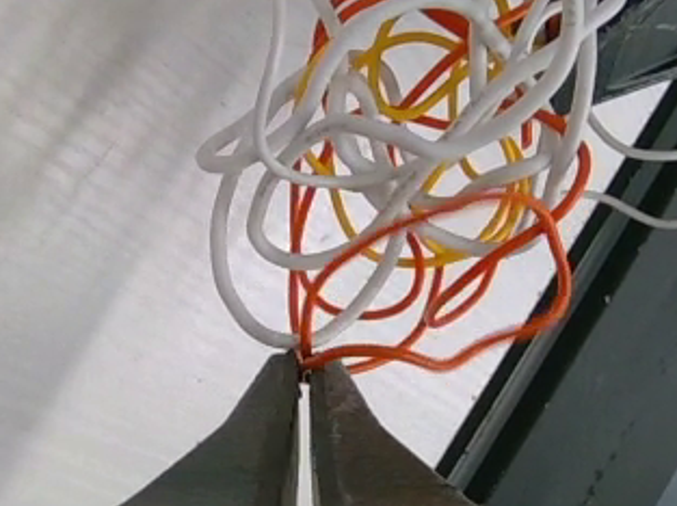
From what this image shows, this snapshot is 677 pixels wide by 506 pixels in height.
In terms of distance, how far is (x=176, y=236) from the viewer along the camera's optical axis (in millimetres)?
207

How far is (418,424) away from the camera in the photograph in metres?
0.290

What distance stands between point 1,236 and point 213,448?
0.102 metres

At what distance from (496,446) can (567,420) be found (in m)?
0.039

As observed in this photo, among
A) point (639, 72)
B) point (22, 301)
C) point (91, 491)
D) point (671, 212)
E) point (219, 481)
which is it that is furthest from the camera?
point (671, 212)

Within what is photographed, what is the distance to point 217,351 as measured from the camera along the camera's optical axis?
0.742 ft

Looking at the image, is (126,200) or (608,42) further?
(126,200)

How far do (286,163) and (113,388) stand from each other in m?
0.090

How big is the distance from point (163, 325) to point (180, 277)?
13mm

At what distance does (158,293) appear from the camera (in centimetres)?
20.9

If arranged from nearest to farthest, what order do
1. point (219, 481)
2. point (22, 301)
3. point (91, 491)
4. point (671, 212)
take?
point (219, 481) < point (22, 301) < point (91, 491) < point (671, 212)

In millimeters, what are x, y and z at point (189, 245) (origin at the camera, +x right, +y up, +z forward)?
(-37, 2, 210)

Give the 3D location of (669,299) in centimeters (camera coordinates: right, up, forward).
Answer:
(14.2, -2.0, 36.9)

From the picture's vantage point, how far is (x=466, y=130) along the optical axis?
5.31 inches

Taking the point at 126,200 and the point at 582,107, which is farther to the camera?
the point at 126,200

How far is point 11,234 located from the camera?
0.181m

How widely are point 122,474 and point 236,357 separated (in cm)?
4.3

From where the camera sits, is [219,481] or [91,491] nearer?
[219,481]

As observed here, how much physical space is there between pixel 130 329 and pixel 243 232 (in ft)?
0.124

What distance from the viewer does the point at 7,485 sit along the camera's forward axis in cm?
19.7

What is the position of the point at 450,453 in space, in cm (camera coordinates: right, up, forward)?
(4.1, -7.3, 30.8)

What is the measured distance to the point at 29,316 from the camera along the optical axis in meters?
0.189

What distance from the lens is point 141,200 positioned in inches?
7.81
